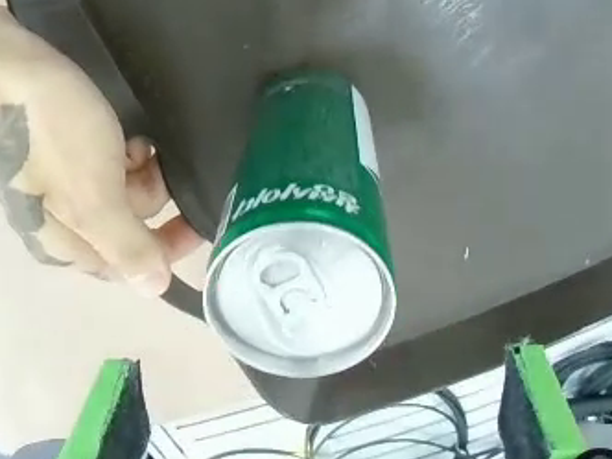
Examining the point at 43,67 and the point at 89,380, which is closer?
the point at 43,67

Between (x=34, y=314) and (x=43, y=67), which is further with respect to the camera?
(x=34, y=314)

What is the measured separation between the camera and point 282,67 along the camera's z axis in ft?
0.926

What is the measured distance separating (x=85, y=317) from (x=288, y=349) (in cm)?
43.5

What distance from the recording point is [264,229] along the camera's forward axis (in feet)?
0.559

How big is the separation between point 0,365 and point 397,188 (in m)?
0.483

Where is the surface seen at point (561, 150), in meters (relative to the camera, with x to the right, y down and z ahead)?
(0.122, -0.035, 0.302)

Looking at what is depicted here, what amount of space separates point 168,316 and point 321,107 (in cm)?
37.1

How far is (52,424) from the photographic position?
0.656 meters

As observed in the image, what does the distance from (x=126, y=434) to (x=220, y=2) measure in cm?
19.5

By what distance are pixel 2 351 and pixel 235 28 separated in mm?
469

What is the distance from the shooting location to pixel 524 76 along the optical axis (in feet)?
0.931

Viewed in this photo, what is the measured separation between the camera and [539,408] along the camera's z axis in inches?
4.25

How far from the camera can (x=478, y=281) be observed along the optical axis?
0.340 metres

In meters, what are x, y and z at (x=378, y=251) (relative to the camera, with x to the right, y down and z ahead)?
(0.019, 0.006, 0.174)

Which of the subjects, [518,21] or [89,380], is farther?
[89,380]

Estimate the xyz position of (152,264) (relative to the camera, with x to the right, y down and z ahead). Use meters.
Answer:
(-0.064, 0.015, 0.275)

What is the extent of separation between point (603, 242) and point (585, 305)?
34 millimetres

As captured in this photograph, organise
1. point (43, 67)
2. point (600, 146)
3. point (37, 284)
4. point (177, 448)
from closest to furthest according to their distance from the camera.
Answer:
point (43, 67) → point (600, 146) → point (37, 284) → point (177, 448)

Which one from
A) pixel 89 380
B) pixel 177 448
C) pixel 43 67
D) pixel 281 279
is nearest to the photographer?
pixel 281 279

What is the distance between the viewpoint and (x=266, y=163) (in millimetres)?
206

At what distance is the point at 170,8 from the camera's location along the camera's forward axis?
0.269m

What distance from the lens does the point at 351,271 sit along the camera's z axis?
0.573 ft
